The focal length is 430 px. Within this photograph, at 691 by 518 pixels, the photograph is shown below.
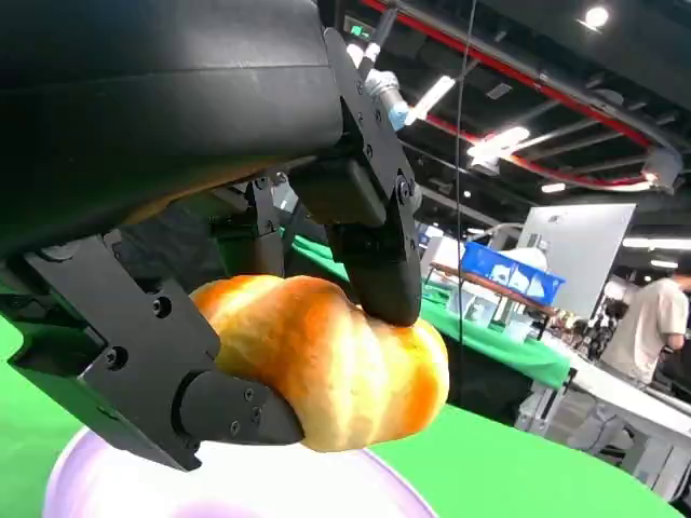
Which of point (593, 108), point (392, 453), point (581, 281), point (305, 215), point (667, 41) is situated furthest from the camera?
point (593, 108)

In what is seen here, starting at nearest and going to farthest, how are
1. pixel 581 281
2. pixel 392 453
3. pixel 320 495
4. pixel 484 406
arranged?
pixel 320 495 → pixel 392 453 → pixel 484 406 → pixel 581 281

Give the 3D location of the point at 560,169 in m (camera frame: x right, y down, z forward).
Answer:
(2.946, -1.280, 5.950)

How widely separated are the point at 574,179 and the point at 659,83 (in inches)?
91.14

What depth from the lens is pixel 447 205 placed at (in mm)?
6111

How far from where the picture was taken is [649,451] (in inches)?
41.80

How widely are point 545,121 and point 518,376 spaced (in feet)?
17.774

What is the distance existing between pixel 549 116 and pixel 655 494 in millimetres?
5672

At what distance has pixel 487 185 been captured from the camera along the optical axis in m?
6.389

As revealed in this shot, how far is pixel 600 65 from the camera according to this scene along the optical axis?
374.1 cm

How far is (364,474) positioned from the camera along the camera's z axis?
10.75 inches

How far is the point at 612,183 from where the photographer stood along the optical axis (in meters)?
5.439

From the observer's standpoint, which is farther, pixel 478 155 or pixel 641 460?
pixel 478 155

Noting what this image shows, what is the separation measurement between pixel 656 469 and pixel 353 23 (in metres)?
5.794

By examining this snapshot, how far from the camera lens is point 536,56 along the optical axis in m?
4.151

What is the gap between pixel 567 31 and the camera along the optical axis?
11.760 ft

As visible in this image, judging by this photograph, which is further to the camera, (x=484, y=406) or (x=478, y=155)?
(x=478, y=155)

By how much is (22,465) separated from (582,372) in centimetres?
126.1

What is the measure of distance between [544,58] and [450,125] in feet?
6.334

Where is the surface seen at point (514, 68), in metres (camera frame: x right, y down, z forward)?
(1.636, -1.937, 4.235)

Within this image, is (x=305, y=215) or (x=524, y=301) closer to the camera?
(x=305, y=215)

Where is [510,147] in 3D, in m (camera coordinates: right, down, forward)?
(2.180, -1.563, 5.825)

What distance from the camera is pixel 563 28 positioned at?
3578mm
